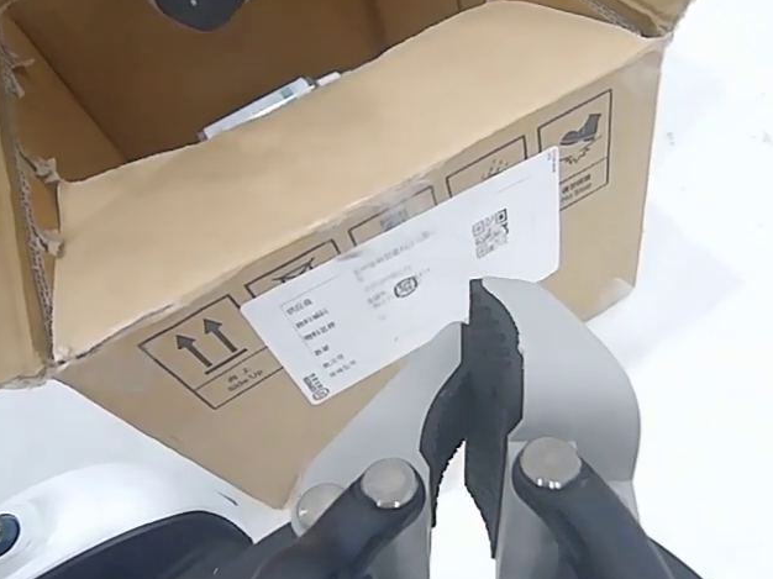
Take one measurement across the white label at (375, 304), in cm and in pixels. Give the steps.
Real size ≈ 12.8 cm
Edges: (275, 356), (558, 212)
Size in pixels = √((558 - 275)² + (356 - 212)²) = 318 px
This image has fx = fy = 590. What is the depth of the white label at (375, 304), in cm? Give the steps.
Depth = focal length × real size / size in pixels = 590 × 12.8 / 318 = 23.7 cm
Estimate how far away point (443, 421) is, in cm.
10.3
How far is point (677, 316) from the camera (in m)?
0.334
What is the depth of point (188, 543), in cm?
66.0
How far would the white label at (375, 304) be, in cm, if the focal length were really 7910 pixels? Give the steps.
Depth = focal length × real size / size in pixels = 7910 × 12.8 / 318 = 318.4 cm
